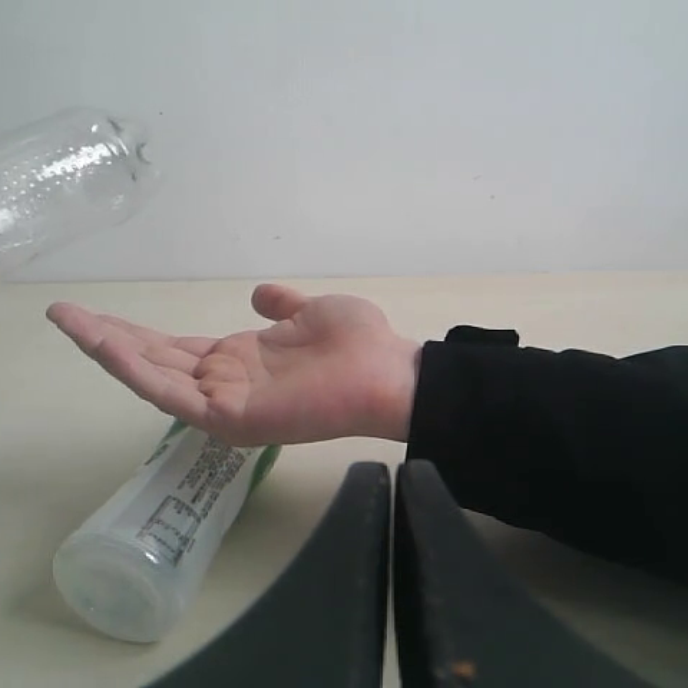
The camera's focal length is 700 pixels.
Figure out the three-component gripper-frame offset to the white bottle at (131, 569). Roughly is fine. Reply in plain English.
11 centimeters to the left, 13 centimeters down and 15 centimeters forward to reach the white bottle at (131, 569).

